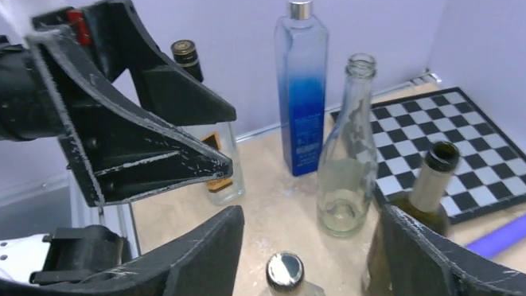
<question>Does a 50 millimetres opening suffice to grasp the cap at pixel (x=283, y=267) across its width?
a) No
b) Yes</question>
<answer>b) Yes</answer>
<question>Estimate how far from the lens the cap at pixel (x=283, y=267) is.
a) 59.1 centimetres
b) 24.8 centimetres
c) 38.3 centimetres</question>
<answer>b) 24.8 centimetres</answer>
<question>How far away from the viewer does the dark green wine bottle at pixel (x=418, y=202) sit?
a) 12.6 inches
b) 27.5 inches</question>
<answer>a) 12.6 inches</answer>
